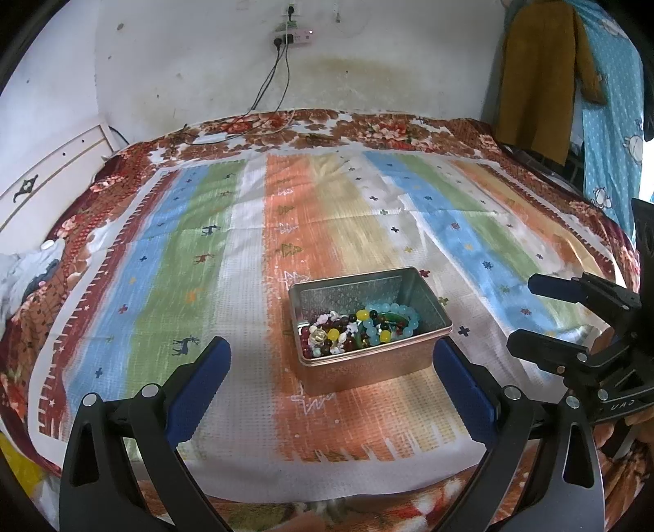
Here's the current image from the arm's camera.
From this vantage point, how far off is pixel [417, 447]? Answer: Looks like 17.2cm.
Pixel [445, 329] — depth? Answer: Approximately 20.6cm.
Which sits further from the lens, pixel [504, 336] or pixel [512, 274]? Answer: pixel [512, 274]
How far do you reckon pixel [504, 336] is from pixel [513, 169]? Answer: My estimate is 100.0cm.
Where along the depth axis is pixel [239, 399], counting from the camera? Answer: Approximately 21.1cm.
How much distance separates the camera from pixel [513, 169]? Answer: The camera is 84.8cm from pixel [513, 169].
